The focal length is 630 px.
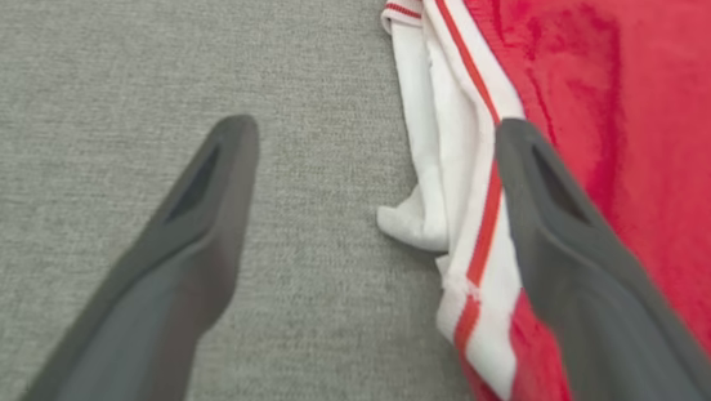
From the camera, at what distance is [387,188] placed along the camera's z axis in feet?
0.603

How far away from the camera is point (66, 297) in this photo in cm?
15.8

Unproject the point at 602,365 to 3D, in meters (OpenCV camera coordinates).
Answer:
(0.026, 0.017, 0.069)

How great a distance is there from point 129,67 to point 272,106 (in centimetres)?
5.1

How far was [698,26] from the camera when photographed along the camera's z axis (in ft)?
0.624

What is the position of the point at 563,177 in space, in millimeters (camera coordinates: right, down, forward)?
(29, -3, 88)

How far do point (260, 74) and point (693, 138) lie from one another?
0.134m

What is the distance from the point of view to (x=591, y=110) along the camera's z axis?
0.583 ft

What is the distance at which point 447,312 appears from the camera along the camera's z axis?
13.7 cm

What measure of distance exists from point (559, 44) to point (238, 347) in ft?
0.420

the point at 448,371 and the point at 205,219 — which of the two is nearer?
the point at 205,219

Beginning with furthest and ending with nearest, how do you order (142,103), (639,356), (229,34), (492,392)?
(229,34)
(142,103)
(492,392)
(639,356)

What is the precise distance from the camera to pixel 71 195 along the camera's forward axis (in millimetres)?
175

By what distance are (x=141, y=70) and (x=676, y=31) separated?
0.173 metres

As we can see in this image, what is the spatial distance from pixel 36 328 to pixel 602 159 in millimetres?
145

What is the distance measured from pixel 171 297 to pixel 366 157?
0.389 feet

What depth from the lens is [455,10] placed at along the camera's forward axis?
0.660 feet

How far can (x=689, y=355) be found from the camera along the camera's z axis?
0.066 metres

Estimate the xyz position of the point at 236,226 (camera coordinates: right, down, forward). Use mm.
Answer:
(-16, 3, 90)

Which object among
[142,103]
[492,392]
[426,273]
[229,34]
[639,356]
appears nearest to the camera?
[639,356]

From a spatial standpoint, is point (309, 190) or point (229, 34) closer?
point (309, 190)

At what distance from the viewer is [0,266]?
161mm

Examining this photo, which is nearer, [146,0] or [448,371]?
[448,371]
